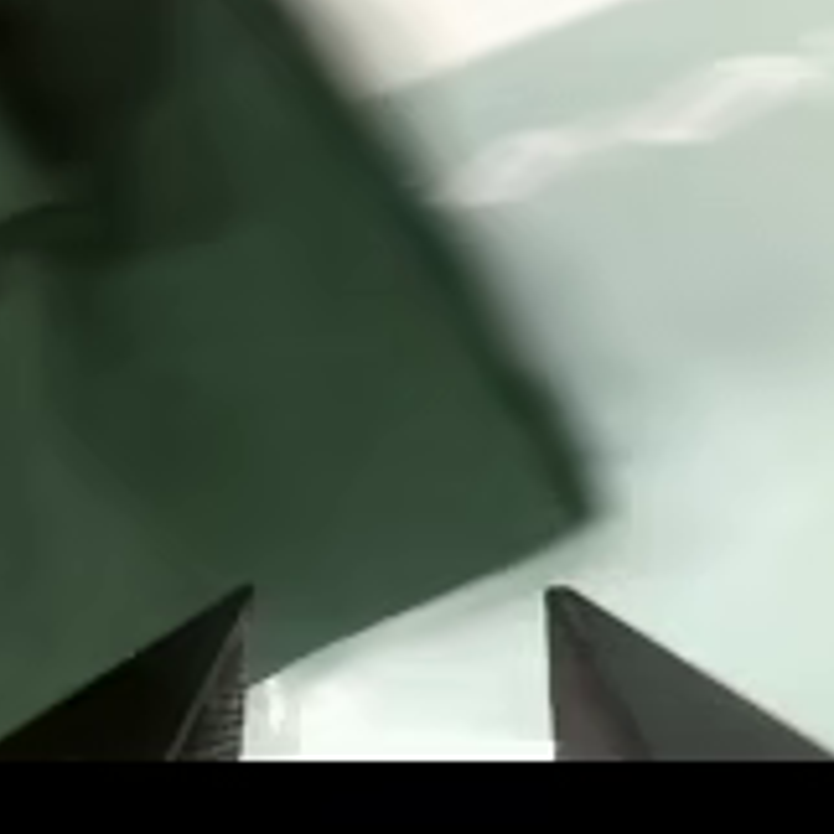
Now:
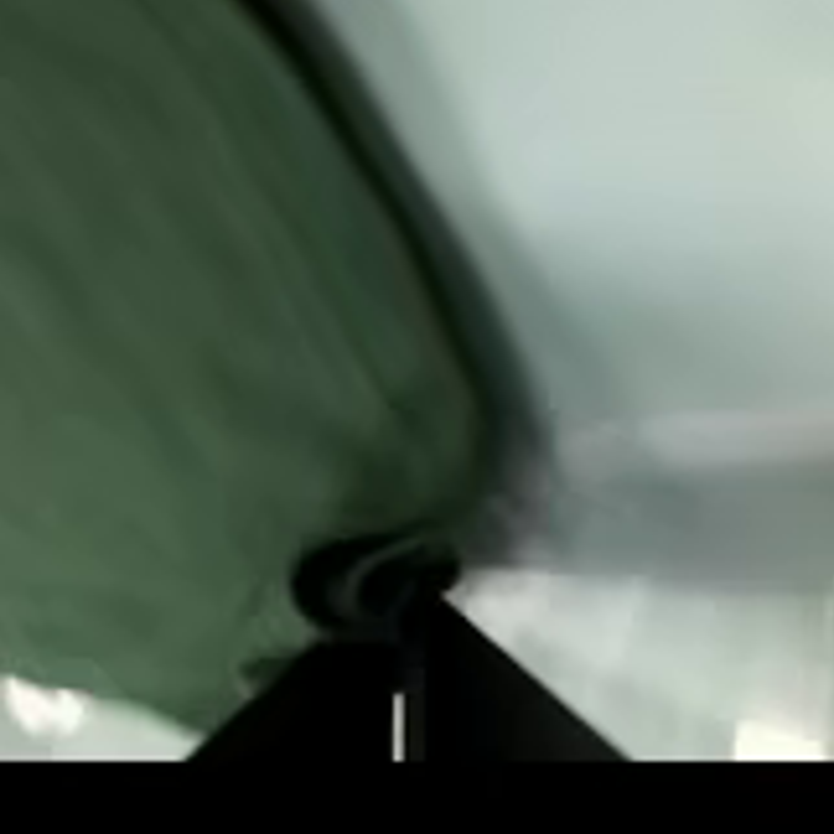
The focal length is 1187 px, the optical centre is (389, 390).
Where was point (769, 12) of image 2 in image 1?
out of view
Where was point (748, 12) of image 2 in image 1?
out of view
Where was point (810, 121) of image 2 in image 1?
out of view
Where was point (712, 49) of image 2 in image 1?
[811, 519]
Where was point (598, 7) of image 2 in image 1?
[746, 485]
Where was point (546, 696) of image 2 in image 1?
on the gripper
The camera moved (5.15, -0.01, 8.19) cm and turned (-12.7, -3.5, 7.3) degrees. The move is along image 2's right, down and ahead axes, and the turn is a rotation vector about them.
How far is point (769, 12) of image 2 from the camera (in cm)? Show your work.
Same point in image 1: out of view, so can't triangulate
Depth ~ 10.5 cm
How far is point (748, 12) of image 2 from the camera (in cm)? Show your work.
Same point in image 1: out of view, so can't triangulate
Depth ~ 10.6 cm
